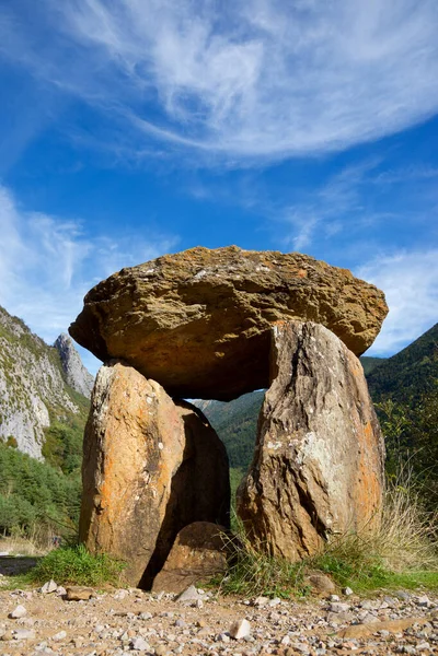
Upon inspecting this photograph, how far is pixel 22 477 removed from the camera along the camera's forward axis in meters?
39.3

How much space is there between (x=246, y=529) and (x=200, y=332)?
11.2 feet

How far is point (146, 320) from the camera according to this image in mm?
8164

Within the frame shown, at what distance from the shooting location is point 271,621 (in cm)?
450

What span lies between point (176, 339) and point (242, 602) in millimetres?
4322

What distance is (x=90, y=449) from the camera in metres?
7.93

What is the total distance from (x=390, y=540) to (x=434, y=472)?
4172 millimetres

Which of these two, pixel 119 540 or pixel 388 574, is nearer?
pixel 388 574

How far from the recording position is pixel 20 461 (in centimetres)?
4344

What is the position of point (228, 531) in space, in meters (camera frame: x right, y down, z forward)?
(0.13, 2.76, 7.04)

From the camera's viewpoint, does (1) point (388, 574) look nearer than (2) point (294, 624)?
No

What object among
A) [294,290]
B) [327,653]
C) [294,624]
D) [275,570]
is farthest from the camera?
[294,290]

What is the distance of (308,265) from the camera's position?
8.37 meters

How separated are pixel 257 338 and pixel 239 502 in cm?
319

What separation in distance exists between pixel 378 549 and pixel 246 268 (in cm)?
428

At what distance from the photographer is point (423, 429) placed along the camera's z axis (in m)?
11.3

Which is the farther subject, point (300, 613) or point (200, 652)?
point (300, 613)

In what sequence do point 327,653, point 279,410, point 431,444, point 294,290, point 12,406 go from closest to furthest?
point 327,653 → point 279,410 → point 294,290 → point 431,444 → point 12,406

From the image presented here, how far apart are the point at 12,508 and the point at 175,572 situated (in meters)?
26.1

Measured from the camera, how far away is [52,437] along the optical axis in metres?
78.2

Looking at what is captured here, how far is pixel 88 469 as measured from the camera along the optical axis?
7.80 metres

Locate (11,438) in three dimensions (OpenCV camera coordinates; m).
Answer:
(-25.05, 13.42, 62.91)

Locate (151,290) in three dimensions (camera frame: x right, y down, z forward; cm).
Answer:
(-103, -58, 797)
